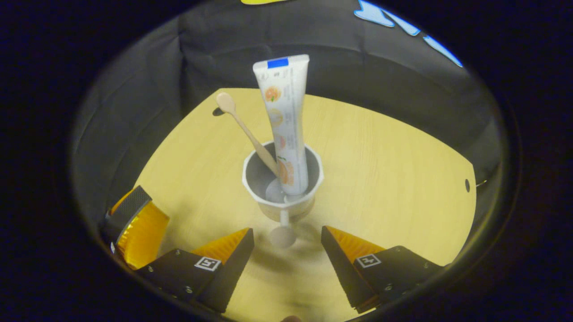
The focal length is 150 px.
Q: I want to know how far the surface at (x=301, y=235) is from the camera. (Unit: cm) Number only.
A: 21.8
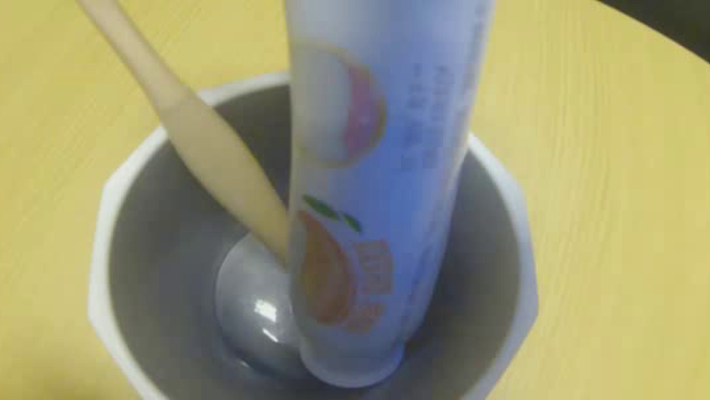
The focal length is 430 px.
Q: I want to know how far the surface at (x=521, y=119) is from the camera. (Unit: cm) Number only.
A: 25.3
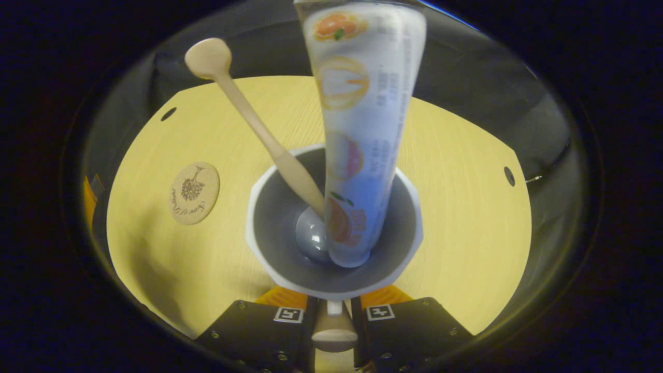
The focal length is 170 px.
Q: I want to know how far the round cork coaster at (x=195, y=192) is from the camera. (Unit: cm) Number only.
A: 15.6
